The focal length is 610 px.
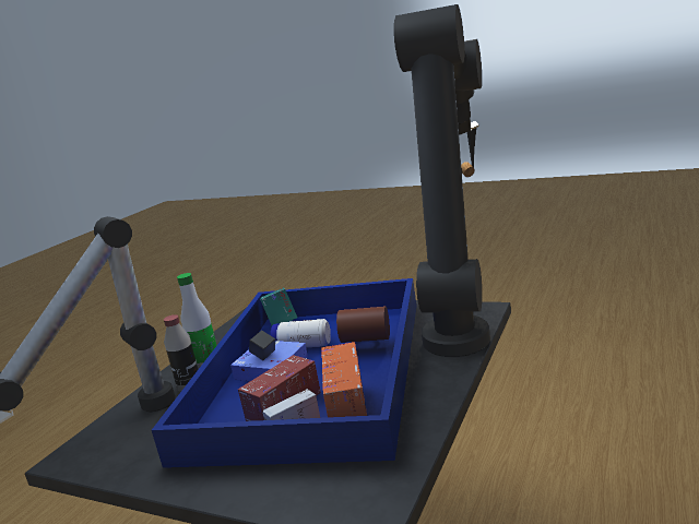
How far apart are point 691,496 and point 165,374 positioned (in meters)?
1.417

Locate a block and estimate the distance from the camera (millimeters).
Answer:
(262, 345), 1261 millimeters

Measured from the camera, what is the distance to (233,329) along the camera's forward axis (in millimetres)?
1372

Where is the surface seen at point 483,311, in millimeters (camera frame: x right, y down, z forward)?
(312, 116, 1427)

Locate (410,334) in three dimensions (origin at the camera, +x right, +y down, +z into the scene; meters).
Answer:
(0.131, 0.157, 1.323)

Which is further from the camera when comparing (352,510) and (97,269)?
(97,269)

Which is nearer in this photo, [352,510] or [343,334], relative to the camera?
[352,510]

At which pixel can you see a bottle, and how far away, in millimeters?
[179, 352], 1260 millimeters

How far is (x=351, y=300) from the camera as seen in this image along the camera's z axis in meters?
1.527

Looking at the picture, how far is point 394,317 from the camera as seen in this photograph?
1470 millimetres

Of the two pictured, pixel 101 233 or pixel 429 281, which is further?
pixel 429 281

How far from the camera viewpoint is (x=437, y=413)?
1.066 metres

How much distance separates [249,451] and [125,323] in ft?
1.249

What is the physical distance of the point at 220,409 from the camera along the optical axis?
1188mm

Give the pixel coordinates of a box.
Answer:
[277,385]

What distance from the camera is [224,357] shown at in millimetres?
1300

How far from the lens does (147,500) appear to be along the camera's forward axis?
0.967 meters

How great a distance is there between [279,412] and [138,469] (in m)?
0.269

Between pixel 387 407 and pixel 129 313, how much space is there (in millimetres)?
540

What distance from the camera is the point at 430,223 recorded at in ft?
4.004
